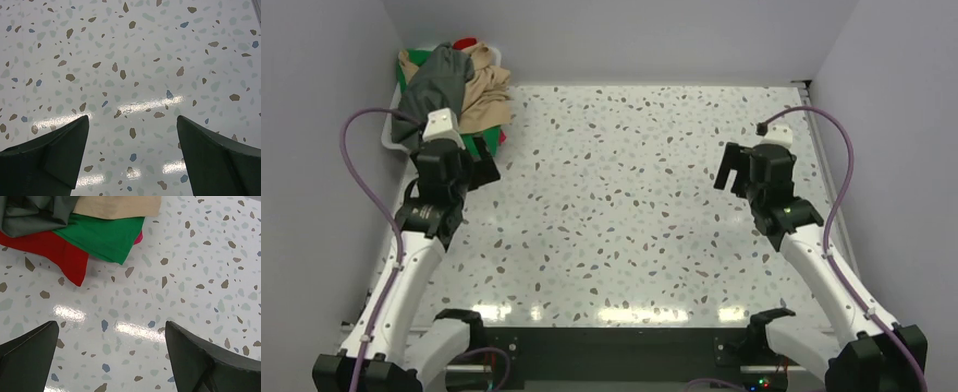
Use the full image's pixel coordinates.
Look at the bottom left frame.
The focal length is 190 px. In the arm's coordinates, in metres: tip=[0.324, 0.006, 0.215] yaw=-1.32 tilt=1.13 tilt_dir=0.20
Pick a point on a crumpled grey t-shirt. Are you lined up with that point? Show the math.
Crumpled grey t-shirt: pixel (25, 203)
Going straight down, the gripper lands at: (102, 338)
Gap right in the picture: about -0.112 m
Gap up in the picture: about 0.168 m
Picture right, in the arm's axes = (cos(yaw), sin(yaw)) = (cos(-1.32), sin(-1.32)) = (0.248, -0.969)
Picture up, in the arm's axes = (-sin(yaw), cos(yaw)) = (0.969, 0.248)
Move = gap right * picture right + gap up * picture up = -0.112 * (0.248, -0.969) + 0.168 * (0.969, 0.248) = (0.135, 0.150) m
Goal = tip + move = (0.324, 0.006) + (0.135, 0.150) = (0.459, 0.156) m
Length of the move = sqrt(0.135^2 + 0.150^2) = 0.202 m
Lined up (within 0.02 m)? 0.202 >= 0.02, so no
